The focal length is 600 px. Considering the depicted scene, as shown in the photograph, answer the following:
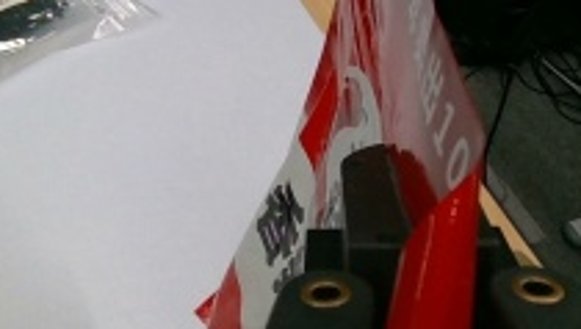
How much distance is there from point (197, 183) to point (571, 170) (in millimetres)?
1491

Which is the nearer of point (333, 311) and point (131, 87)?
point (333, 311)

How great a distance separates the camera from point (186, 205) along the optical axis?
0.425 m

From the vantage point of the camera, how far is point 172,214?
41.8 centimetres

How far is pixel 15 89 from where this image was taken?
17.44 inches

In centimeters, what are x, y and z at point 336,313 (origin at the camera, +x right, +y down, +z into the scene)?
(0.5, 1.7, 6.9)

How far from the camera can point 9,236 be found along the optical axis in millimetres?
377

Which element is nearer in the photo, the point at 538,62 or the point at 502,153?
the point at 502,153

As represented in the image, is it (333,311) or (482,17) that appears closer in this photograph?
(333,311)

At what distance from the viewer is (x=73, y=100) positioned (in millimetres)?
452

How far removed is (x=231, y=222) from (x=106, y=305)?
9.9 cm

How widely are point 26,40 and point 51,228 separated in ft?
0.520

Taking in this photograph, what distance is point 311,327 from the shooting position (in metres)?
0.066

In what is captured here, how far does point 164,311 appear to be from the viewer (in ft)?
1.232

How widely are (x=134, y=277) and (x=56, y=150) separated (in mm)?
108

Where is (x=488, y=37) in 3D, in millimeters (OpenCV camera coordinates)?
(580, -373, 1708)

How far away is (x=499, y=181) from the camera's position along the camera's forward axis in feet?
5.097

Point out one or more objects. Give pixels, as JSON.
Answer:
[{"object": "red film", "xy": [424, 277]}]
